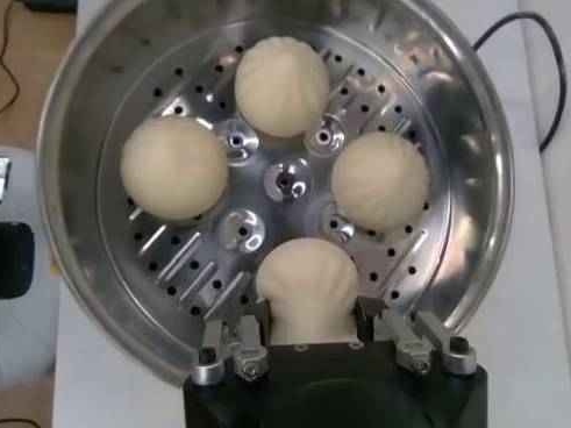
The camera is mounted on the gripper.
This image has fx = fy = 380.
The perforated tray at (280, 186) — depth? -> Maybe 12.1 in.
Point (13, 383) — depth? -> Maybe 34.4 in.
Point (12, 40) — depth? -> Maybe 49.2 in.
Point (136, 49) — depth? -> Maybe 11.3 in.
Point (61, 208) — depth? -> Maybe 9.0 in.
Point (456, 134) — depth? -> Maybe 11.2 in.
